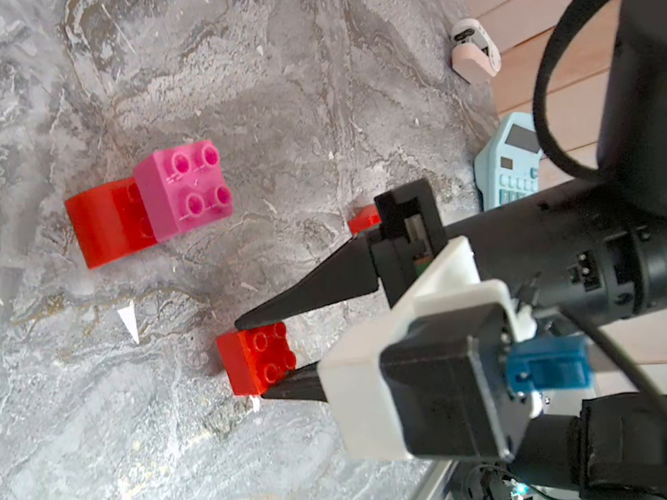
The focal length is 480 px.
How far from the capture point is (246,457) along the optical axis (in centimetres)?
26.1

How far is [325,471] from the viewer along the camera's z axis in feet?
1.015

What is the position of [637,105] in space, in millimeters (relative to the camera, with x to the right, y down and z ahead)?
(84, -38, 170)

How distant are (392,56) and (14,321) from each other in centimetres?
38.4

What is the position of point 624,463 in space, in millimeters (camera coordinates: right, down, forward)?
(220, 158, 428)

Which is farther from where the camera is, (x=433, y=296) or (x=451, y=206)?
(x=451, y=206)

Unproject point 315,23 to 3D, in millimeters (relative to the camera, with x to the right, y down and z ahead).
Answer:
(-18, -155, 384)

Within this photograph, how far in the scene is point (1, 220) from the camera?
180 mm

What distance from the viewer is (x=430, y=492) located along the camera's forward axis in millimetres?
400

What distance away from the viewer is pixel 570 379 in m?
0.138

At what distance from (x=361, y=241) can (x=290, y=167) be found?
0.126 metres

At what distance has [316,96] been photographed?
369mm

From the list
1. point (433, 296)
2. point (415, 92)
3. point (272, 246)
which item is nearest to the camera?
point (433, 296)

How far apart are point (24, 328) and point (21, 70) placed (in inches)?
4.30

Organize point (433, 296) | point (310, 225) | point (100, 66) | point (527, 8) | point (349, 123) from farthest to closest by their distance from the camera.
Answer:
point (527, 8)
point (349, 123)
point (310, 225)
point (100, 66)
point (433, 296)

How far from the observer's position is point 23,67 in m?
0.201

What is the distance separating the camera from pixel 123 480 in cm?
20.1

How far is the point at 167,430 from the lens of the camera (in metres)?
0.224

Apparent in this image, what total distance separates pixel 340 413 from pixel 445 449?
30mm

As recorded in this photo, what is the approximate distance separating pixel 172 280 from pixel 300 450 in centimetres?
13.1

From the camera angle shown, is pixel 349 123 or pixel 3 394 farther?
pixel 349 123

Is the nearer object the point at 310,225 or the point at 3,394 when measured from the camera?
the point at 3,394

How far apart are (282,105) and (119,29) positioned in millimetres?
119
